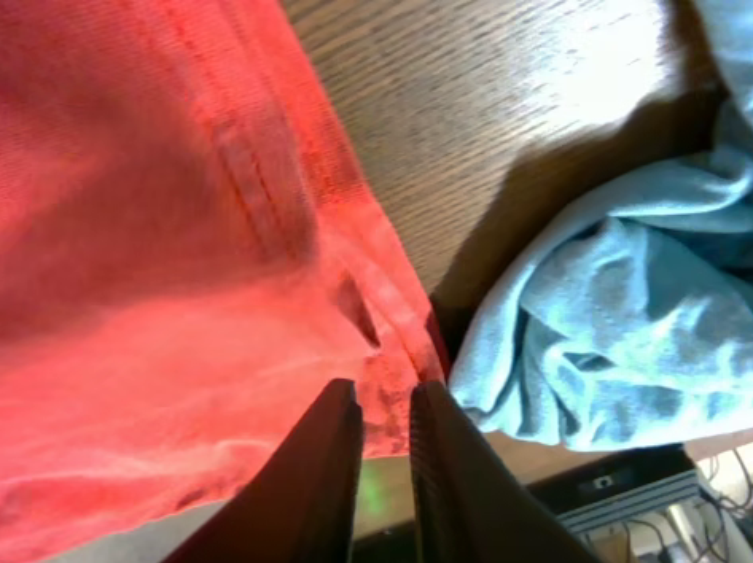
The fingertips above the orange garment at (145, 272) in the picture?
no
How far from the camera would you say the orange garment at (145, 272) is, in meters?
about 0.13 metres
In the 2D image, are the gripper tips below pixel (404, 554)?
no
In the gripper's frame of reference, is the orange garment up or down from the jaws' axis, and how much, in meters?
up by 0.02 metres
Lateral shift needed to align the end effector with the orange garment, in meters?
left by 0.06 metres
